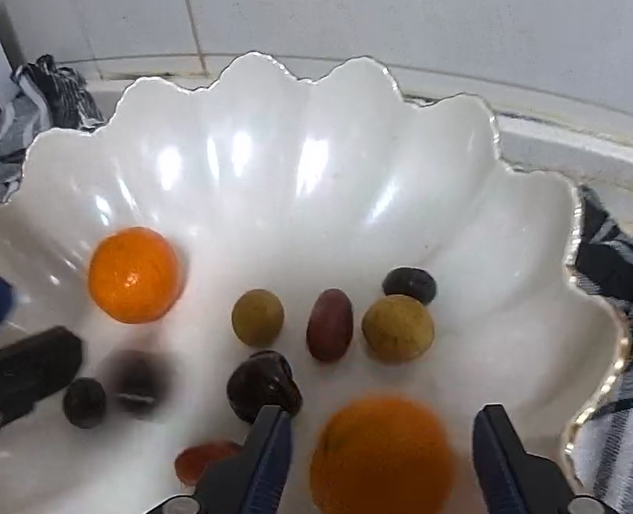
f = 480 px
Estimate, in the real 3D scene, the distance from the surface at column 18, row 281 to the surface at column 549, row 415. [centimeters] 24
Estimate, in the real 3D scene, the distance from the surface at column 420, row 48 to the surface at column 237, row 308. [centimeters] 16
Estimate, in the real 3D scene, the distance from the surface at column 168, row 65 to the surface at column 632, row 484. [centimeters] 34
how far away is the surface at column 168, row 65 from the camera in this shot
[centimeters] 30
